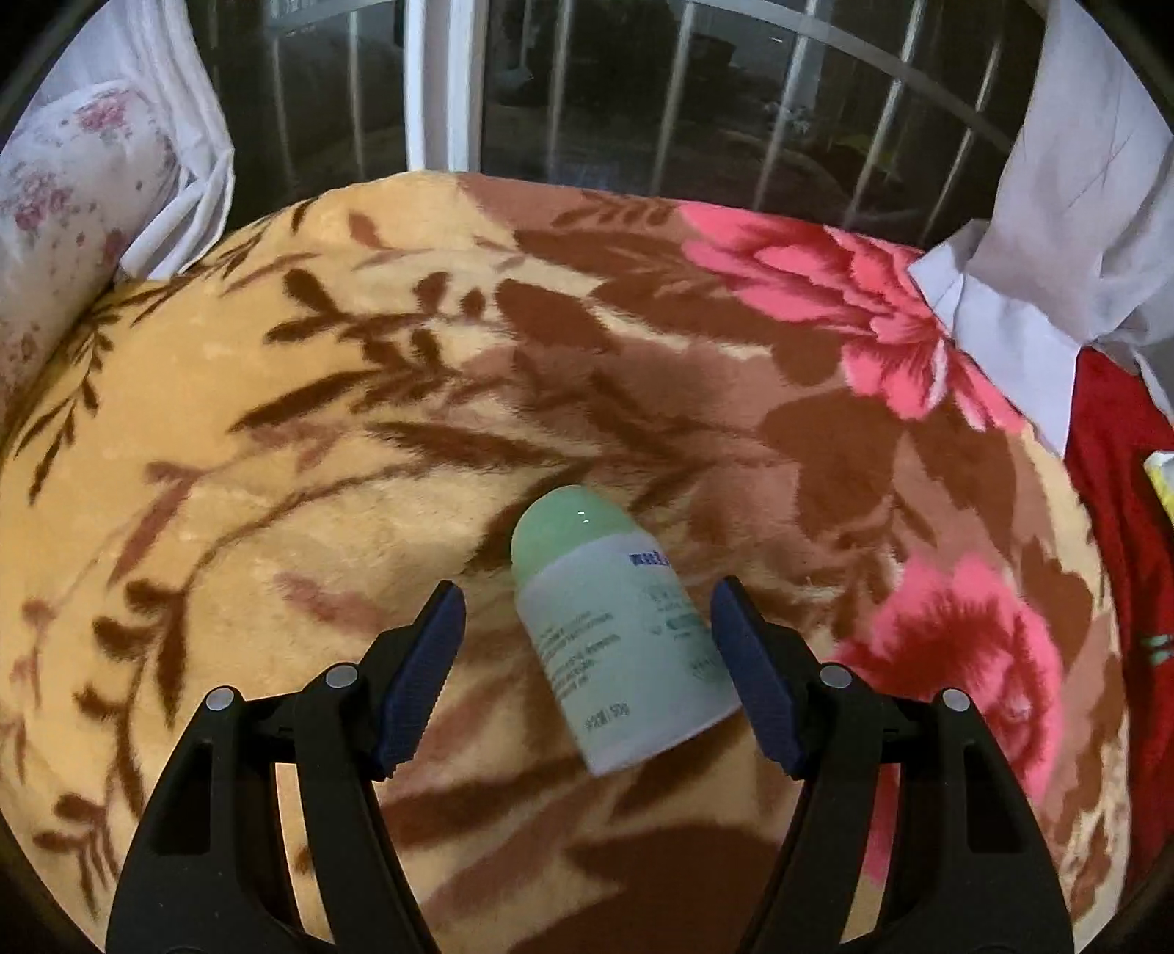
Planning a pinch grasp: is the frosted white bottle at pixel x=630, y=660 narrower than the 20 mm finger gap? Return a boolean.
False

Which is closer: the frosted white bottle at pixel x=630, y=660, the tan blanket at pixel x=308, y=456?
frosted white bottle

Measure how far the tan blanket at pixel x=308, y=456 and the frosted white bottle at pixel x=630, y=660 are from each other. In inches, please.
6.1

